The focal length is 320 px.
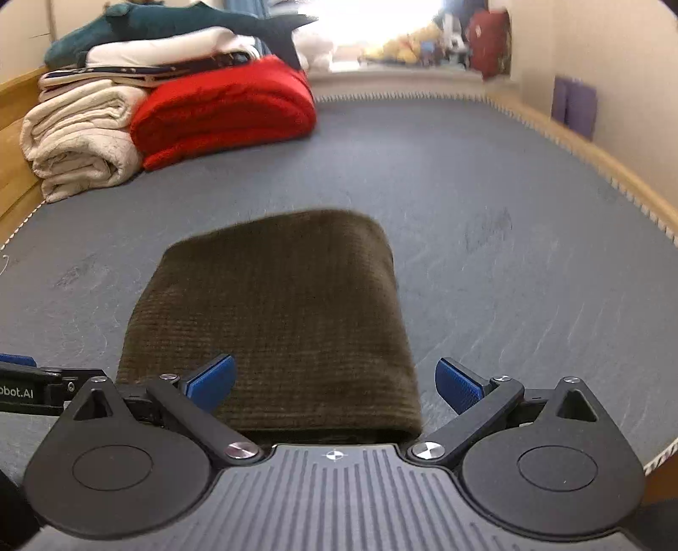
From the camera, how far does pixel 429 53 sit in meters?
1.23

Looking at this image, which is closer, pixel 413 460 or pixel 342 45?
pixel 413 460

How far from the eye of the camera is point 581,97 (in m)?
0.83

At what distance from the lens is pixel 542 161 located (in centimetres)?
69.8

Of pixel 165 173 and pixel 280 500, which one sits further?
pixel 165 173

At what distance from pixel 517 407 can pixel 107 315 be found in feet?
1.81

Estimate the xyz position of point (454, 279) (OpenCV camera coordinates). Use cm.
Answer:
(15.5, -0.8, 40.7)

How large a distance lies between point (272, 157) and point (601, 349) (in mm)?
864

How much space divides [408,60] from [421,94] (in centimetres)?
22.6

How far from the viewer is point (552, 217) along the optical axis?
0.50 metres

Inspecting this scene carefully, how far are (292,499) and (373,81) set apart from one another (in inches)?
60.51

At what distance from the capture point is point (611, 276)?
37.0cm

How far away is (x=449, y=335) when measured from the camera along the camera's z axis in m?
0.34

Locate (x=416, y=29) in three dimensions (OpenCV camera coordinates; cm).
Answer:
(39.2, -131.2, 119.3)

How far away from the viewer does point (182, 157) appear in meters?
0.89

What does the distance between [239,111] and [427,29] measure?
1.15 meters

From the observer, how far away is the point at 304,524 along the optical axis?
0.04 metres

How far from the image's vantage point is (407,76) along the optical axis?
120.7 centimetres

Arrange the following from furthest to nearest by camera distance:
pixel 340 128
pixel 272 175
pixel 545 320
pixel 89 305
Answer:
pixel 340 128 > pixel 272 175 > pixel 89 305 > pixel 545 320

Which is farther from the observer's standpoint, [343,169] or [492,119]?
[492,119]

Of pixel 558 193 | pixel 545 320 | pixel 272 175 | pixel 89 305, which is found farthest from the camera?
pixel 272 175

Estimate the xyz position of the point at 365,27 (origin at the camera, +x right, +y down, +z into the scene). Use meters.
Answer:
(0.137, -1.371, 1.264)

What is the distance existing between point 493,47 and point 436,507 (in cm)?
168.2
